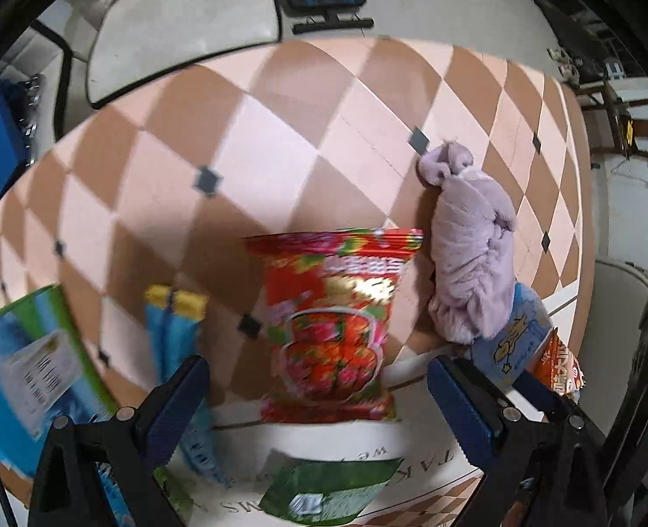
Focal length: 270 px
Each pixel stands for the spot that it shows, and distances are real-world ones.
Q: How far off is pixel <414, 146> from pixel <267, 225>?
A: A straight line from pixel <267, 225> to pixel <414, 146> would be 9.2cm long.
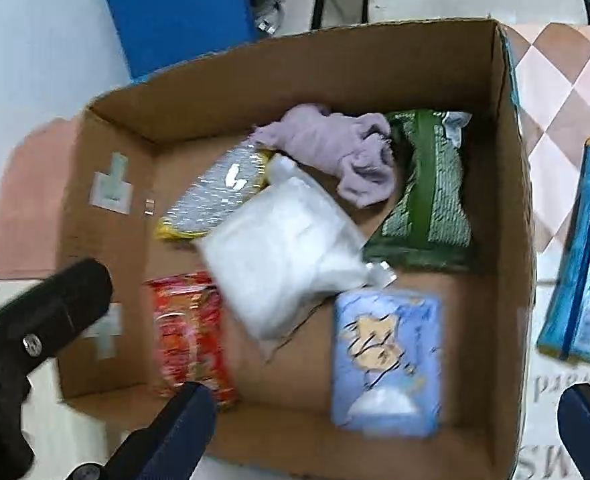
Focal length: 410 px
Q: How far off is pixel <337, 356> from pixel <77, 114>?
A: A straight line from pixel <77, 114> to pixel <337, 356> would be 49.7cm long.
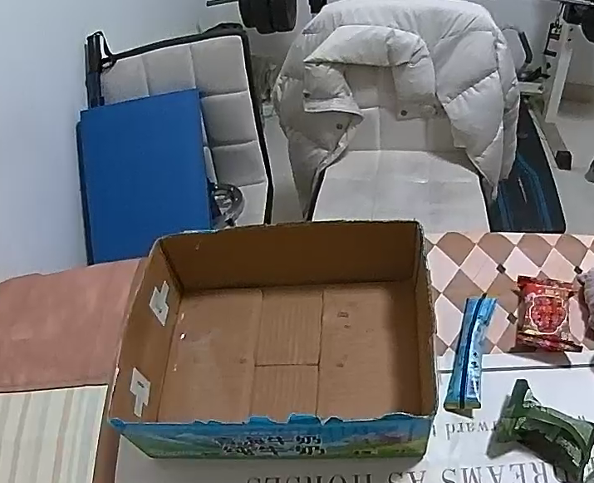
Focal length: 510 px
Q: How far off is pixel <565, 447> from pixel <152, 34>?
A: A straight line from pixel <152, 34> to pixel <565, 447> would be 160.6cm long.
